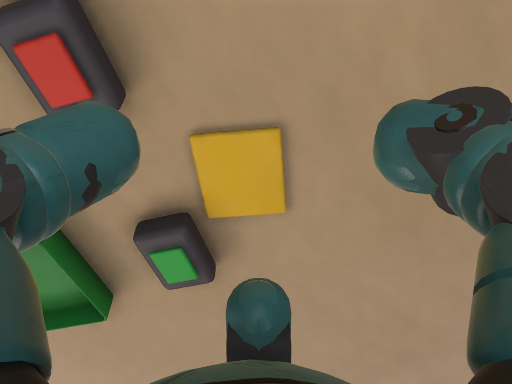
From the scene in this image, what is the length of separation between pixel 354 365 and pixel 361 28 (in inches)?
19.85

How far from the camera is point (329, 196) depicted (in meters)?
0.430

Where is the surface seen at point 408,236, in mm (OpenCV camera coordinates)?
(163, 48, 467)

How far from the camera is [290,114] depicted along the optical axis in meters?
0.369

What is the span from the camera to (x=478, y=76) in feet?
1.138

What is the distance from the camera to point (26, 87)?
0.353 m

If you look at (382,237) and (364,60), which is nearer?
(364,60)

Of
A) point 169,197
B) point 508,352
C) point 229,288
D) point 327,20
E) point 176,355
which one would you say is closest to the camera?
point 508,352

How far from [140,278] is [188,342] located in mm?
148

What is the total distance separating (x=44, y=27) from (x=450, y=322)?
562mm

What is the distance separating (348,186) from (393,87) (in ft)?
0.350

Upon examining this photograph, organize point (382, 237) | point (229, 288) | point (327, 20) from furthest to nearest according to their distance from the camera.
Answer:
point (229, 288) → point (382, 237) → point (327, 20)

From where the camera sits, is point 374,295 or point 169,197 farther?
point 374,295

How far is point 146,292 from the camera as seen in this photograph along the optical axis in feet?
1.744

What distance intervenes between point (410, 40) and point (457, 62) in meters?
0.044

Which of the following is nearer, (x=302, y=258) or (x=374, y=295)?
(x=302, y=258)

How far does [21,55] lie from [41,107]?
0.072 meters

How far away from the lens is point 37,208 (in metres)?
0.080

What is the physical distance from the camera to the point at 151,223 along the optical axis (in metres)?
0.437

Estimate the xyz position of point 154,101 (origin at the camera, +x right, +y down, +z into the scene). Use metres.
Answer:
(-0.084, -0.075, 0.361)

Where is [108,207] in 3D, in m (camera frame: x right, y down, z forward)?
(-0.148, 0.016, 0.439)

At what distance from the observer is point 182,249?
0.431 metres

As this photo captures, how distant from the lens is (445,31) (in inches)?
12.74
